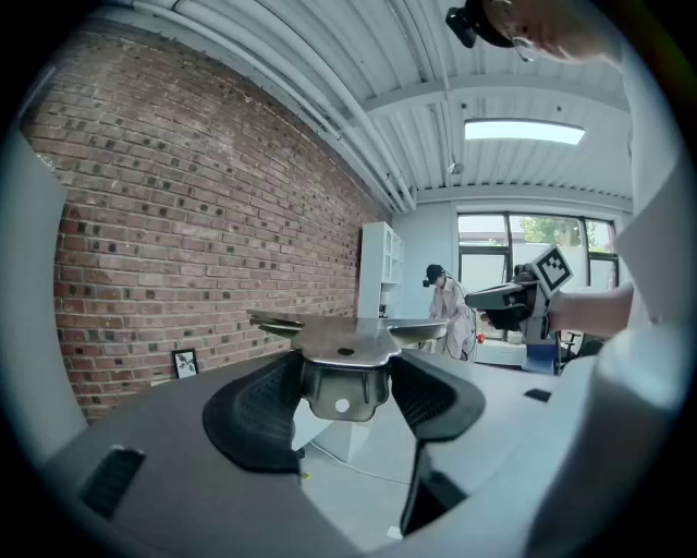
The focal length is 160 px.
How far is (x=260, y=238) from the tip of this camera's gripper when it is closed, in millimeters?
957

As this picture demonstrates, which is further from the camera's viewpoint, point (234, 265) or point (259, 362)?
point (234, 265)

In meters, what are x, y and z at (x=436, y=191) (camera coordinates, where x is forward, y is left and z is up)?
(2.467, -1.541, 1.462)

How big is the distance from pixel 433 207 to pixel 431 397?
10.330 ft

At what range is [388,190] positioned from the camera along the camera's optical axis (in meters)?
2.172

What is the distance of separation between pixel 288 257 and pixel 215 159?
2.326 feet

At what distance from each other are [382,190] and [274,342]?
215.4 centimetres

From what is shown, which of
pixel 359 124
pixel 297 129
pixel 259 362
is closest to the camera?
pixel 259 362

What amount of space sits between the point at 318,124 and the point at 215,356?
1805mm

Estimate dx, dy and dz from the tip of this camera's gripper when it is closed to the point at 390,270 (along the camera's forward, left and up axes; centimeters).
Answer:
(175.5, -49.1, 10.7)

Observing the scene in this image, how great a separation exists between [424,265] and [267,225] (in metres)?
2.428

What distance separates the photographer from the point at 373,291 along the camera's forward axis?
5.547ft

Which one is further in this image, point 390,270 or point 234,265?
point 390,270

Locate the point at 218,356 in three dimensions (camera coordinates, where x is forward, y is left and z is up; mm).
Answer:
(670, 668, -423)

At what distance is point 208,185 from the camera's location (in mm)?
589

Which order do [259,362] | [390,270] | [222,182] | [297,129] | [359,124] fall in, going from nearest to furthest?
[259,362] → [222,182] → [297,129] → [359,124] → [390,270]

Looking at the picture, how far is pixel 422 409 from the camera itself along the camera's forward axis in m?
0.061

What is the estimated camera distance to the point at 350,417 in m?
0.076

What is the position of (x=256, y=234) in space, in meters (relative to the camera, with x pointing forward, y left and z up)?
(0.850, 0.516, 0.230)

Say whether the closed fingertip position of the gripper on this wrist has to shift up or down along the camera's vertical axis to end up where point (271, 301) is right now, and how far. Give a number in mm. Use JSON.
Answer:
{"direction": "down", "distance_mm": 109}

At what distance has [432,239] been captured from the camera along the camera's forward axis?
8.347 ft

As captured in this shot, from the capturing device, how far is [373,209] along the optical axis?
7.082 ft

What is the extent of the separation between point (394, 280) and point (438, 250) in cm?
107.6

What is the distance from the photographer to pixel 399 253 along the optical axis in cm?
225.2

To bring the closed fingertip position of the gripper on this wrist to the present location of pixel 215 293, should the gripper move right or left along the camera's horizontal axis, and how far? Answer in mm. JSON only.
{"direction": "left", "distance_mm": 654}

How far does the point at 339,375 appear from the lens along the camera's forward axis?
0.247ft

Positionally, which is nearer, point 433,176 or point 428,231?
point 433,176
